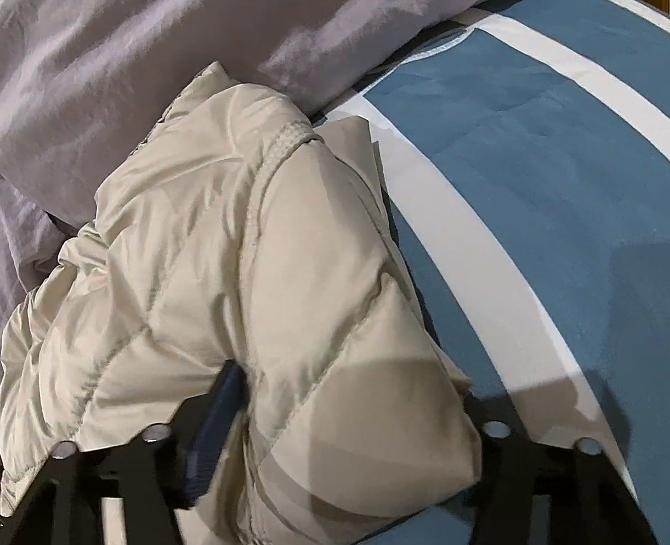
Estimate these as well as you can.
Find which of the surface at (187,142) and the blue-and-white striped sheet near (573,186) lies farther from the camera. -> the surface at (187,142)
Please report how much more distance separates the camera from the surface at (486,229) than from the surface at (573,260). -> about 2.4 cm
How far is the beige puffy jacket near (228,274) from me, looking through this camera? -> about 10.9 cm
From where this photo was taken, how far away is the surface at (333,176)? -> about 10.7 cm
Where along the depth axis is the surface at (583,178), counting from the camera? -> about 11.4 cm
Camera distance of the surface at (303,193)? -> about 10.4 cm
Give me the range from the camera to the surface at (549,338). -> about 10.3 cm
